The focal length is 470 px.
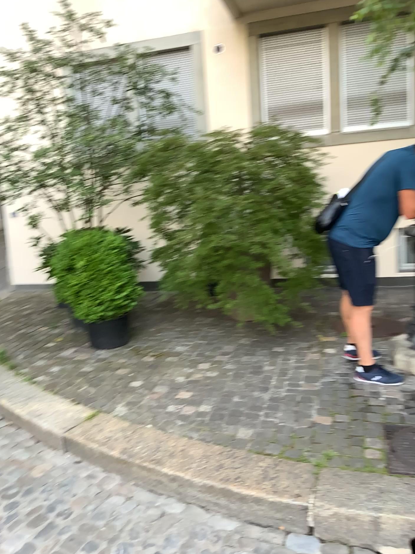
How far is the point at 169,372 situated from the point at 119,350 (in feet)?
2.42

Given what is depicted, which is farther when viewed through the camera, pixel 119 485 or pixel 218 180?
pixel 218 180

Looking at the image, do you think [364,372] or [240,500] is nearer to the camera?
[240,500]

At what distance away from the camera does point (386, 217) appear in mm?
2897

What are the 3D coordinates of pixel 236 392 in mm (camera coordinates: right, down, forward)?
(196, 784, 3210)

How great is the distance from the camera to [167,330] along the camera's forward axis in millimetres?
4642

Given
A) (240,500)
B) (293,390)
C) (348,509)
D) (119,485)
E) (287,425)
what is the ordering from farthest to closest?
(293,390) > (287,425) > (119,485) > (240,500) > (348,509)

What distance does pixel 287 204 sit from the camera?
162 inches

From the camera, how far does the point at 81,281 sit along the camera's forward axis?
4.02 m

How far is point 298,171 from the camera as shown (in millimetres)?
4148

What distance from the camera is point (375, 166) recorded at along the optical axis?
293 centimetres

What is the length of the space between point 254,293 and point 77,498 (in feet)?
7.37

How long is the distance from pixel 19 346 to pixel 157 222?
180cm

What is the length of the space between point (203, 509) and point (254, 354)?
5.57 feet

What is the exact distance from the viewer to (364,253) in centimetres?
297

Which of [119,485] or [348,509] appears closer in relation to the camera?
[348,509]

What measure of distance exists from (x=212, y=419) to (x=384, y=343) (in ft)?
5.82

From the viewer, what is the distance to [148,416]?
2.97 m

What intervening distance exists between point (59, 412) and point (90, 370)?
0.68 meters

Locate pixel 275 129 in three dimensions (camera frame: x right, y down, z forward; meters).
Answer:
(0.62, -1.34, 4.27)

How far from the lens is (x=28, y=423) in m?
3.13

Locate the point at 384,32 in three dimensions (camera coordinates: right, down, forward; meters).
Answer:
(0.90, -1.24, 2.38)

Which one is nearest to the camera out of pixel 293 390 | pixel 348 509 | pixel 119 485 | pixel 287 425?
pixel 348 509
